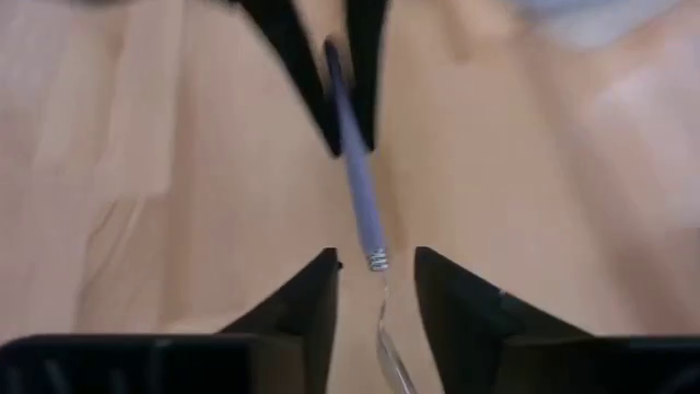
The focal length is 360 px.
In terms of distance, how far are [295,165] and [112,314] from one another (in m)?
0.137

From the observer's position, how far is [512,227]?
0.223m

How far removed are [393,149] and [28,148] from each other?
25.1 cm

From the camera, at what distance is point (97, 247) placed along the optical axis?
0.214 m

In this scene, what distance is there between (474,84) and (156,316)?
26.2 centimetres

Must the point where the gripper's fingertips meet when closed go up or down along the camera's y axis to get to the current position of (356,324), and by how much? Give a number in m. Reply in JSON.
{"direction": "down", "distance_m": 0.052}

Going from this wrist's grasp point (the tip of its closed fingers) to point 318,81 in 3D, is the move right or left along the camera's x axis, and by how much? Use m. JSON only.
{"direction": "left", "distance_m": 0.021}

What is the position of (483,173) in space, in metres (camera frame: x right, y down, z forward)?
(0.091, -0.017, 0.238)

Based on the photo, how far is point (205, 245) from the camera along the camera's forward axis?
21.6 centimetres

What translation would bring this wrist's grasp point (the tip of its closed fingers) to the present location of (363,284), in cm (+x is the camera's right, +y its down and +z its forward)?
(-0.1, 3.1, 9.9)

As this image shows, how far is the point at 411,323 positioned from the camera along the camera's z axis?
7.85 inches

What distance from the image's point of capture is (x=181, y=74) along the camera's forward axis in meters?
0.271

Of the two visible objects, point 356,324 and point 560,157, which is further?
point 560,157

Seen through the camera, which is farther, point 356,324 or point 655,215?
point 655,215

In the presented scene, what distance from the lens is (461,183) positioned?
0.235m

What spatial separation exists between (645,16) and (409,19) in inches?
7.78

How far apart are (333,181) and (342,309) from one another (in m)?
0.081

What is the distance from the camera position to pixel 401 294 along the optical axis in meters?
0.206

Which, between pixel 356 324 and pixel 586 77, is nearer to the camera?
pixel 356 324

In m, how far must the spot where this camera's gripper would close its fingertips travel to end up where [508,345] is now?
0.054

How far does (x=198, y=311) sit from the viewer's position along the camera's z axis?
20.0cm

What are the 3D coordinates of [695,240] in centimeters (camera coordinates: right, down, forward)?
(21.2, 2.5, 21.6)

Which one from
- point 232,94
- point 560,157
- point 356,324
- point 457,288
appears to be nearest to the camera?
point 457,288

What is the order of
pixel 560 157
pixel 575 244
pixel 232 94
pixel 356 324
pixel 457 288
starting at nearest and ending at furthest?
pixel 457 288, pixel 356 324, pixel 575 244, pixel 560 157, pixel 232 94

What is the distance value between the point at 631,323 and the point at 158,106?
33.6cm

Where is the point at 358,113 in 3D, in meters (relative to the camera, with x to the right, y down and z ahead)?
(0.004, -0.033, 0.139)

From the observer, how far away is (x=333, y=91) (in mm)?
137
